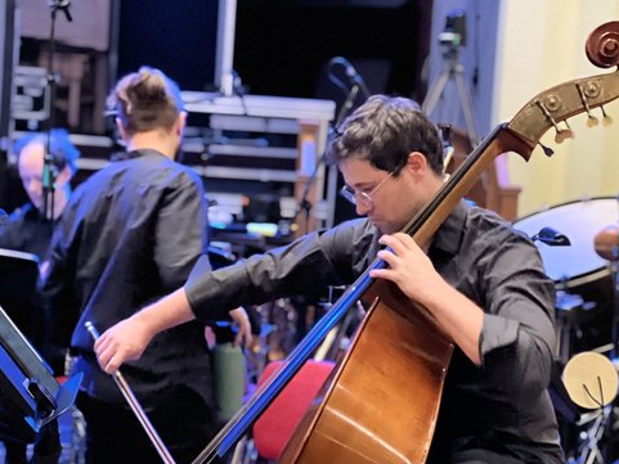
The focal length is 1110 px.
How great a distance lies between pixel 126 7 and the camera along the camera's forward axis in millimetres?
9655

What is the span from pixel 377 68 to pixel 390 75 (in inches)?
5.4

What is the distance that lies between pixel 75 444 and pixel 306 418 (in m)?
2.64

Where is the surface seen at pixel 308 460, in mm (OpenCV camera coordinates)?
(-2, 431, 2070)

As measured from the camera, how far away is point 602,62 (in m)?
2.19

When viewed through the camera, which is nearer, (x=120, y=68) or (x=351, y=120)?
(x=351, y=120)

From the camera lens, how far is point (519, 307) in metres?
2.11

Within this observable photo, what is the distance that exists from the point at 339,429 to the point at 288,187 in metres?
6.34

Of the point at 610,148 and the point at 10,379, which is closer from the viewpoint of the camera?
the point at 10,379

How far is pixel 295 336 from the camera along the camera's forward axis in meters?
5.48

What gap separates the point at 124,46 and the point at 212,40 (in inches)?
30.3

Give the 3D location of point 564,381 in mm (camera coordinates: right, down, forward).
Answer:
(769, 450, 3315)

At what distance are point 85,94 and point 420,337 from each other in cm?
728

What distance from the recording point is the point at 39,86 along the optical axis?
8261 millimetres

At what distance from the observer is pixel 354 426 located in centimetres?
207

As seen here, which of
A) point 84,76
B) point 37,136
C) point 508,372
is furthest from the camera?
point 84,76

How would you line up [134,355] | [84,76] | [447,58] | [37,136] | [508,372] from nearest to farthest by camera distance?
[508,372] < [134,355] < [37,136] < [447,58] < [84,76]

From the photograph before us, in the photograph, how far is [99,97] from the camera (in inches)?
356

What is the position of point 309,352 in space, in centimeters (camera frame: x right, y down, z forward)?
(0, 25, 232)

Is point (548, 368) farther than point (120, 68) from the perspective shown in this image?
No

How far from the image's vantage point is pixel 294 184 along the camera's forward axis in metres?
8.35

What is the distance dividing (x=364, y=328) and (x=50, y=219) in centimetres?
318

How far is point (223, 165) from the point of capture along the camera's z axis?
8.56 m
